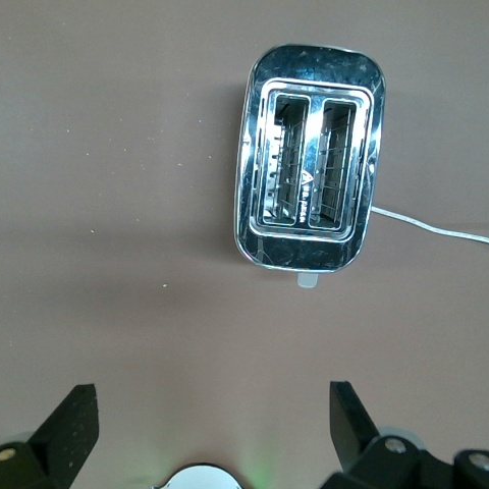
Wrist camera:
What would you say the width of the toaster is, in cm? Tell me briefly.
Best guess: 15.3 cm.
Guess how far the toaster is from the lens. Use cm. Answer in a sentence.
It's 43.5 cm away.
Tell me how long the toaster is, end to end. Use cm. Tell me briefly.
24.1 cm or so.
